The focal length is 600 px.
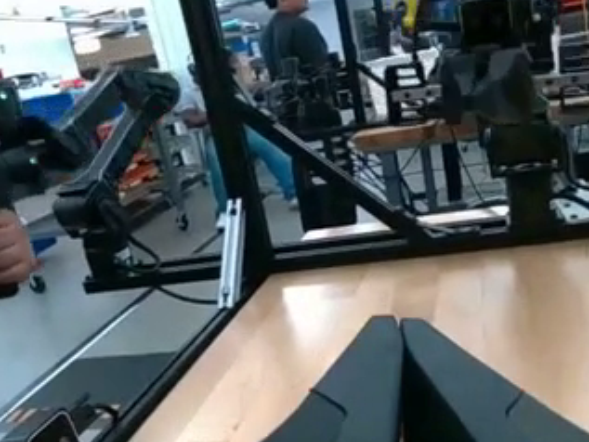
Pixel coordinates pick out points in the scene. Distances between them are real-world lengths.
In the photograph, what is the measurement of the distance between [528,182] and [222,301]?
0.401m

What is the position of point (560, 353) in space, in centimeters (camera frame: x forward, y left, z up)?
(46.7, -21.5, -10.8)

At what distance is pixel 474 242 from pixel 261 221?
0.301 m

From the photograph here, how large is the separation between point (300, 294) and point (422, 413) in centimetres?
66.3

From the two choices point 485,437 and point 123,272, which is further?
point 123,272

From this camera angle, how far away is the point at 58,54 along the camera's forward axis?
19.610 feet

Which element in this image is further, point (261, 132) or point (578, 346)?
point (261, 132)

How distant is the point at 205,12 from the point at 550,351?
599mm

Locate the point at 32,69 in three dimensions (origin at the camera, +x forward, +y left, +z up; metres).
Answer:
(5.857, 2.410, 1.392)

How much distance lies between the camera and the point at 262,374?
555mm

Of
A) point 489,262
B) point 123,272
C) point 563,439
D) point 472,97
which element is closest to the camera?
point 563,439

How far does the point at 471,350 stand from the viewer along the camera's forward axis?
0.508 m

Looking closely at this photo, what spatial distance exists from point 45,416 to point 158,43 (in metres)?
5.669

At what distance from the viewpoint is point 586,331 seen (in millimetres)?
493

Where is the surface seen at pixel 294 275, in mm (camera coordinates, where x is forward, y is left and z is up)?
(827, -2, -76)

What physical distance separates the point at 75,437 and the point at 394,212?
50.3cm

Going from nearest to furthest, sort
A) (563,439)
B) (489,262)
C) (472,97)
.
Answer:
1. (563,439)
2. (472,97)
3. (489,262)

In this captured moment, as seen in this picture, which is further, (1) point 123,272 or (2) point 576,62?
(1) point 123,272

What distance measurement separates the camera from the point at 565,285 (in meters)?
0.588

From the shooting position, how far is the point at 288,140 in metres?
0.864

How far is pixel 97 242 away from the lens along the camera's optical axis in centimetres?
97.5

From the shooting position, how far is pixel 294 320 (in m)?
0.665

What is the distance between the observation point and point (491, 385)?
75 millimetres
